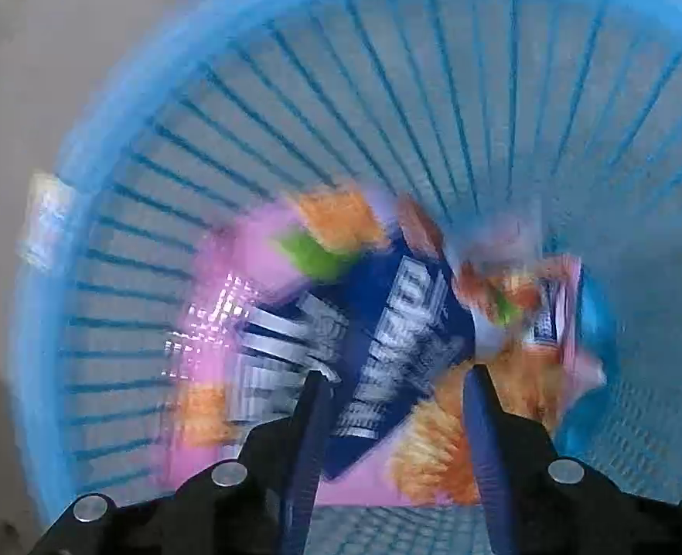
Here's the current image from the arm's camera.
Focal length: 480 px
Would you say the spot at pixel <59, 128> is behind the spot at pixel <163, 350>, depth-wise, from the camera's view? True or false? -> true
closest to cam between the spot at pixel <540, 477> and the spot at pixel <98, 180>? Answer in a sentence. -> Comparing how far the spot at pixel <540, 477> and the spot at pixel <98, 180> are from the camera, the nearer is the spot at pixel <540, 477>.
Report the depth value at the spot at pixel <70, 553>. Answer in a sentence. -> From where the picture was taken, the spot at pixel <70, 553> is about 5.4 cm away.
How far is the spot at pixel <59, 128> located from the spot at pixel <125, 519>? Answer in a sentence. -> In the real scene, the spot at pixel <59, 128> and the spot at pixel <125, 519> are separated by 44.0 cm, point to point.
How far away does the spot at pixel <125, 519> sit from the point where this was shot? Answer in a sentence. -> In camera coordinates, the spot at pixel <125, 519> has a depth of 6.9 cm.
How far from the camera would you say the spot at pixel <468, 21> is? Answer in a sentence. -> The spot at pixel <468, 21> is at a depth of 11.6 cm.
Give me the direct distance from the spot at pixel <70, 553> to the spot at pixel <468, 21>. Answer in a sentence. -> The Euclidean distance from the spot at pixel <70, 553> to the spot at pixel <468, 21> measures 14.9 cm.
